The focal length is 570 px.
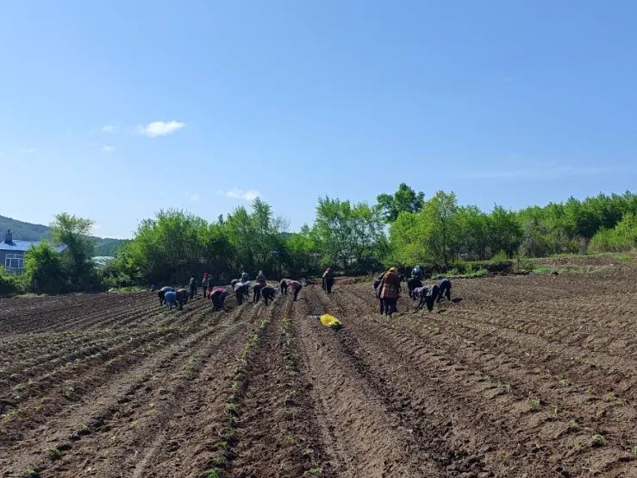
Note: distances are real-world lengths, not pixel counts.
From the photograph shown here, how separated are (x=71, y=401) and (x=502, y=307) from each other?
16306mm

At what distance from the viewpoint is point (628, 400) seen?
782cm

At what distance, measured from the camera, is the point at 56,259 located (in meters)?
58.6

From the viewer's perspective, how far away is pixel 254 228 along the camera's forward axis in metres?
70.3

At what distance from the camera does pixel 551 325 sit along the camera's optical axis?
15.2m

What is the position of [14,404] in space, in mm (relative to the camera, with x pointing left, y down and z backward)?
(5272, 2888, -10178)

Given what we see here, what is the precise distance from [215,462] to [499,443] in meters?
3.43

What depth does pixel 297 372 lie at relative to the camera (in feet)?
39.2

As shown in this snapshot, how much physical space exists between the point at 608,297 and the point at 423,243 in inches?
1329

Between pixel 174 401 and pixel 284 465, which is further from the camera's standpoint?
pixel 174 401

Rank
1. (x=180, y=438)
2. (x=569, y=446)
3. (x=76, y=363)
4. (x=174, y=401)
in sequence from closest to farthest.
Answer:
(x=569, y=446), (x=180, y=438), (x=174, y=401), (x=76, y=363)

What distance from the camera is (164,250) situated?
6573 centimetres

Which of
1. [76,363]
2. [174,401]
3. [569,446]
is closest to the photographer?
[569,446]

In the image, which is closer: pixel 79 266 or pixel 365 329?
pixel 365 329

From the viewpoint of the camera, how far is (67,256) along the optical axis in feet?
198

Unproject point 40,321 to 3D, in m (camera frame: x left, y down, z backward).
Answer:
(13.53, 4.07, -28.71)

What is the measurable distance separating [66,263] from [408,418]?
191ft

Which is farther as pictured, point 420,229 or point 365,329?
point 420,229

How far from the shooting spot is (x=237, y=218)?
71.3 m

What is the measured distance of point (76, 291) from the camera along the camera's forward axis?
5949 cm

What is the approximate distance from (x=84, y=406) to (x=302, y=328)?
32.1 ft

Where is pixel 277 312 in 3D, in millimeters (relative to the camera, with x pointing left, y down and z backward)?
(1751, 3267, -25188)

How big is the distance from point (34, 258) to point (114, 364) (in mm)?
49720
